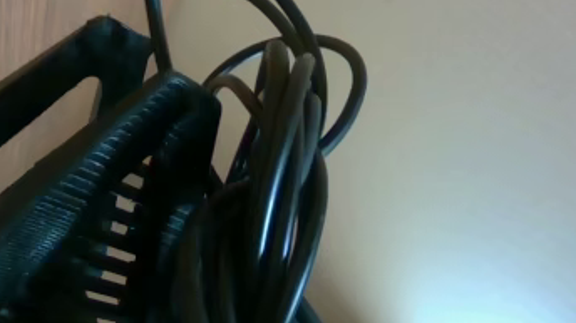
camera range to the spot at (355,126) (inches): 26.1
camera proximity the spot at (136,15) vs the spot at (416,171): spot at (136,15)
the spot at (561,20) camera range (inches): 18.8
real distance the spot at (136,15) to the spot at (561,20) (inches): 15.8
the spot at (369,248) depth (from camera) (inches): 31.6
depth at the spot at (523,67) (inches): 20.4
the spot at (401,51) camera distance (inches): 22.4
the spot at (369,248) ↔ the spot at (355,126) distance (inches): 8.8
